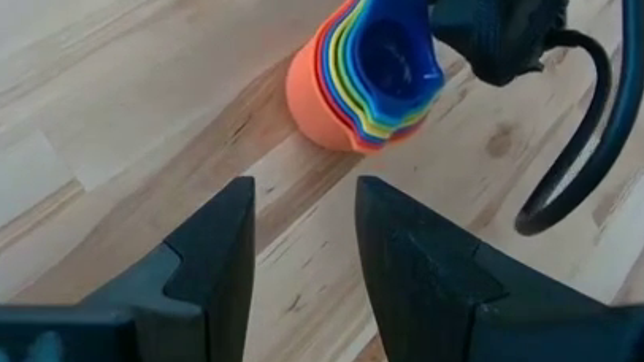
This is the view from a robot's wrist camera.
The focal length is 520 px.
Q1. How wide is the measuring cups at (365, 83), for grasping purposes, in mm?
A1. 94 mm

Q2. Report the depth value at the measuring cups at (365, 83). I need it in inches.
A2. 11.2 in

